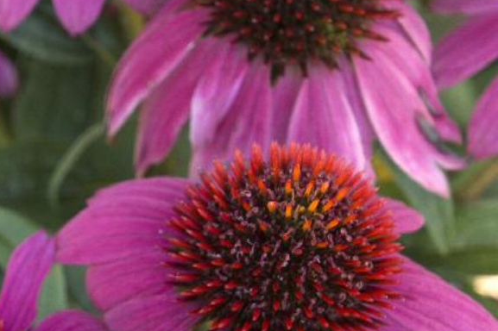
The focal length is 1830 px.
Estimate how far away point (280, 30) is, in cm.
32.1
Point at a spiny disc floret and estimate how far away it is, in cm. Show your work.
Pixel: (284, 252)
Endpoints: (168, 229), (397, 272)
Size in the image = √((397 - 168)² + (272 - 229)²) = 233 px
True size ≈ 3.7 cm
Depth = focal length · true size / size in the image = 1830 · 3.7 / 233 = 29.1 cm
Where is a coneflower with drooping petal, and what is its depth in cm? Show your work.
Pixel: (288, 36)
Endpoints: (129, 47), (425, 30)
Size in the image = √((425 - 129)² + (47 - 30)²) = 296 px
True size ≈ 5.2 cm
Depth = focal length · true size / size in the image = 1830 · 5.2 / 296 = 32.1 cm
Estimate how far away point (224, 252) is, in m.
0.290
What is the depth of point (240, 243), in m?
0.288
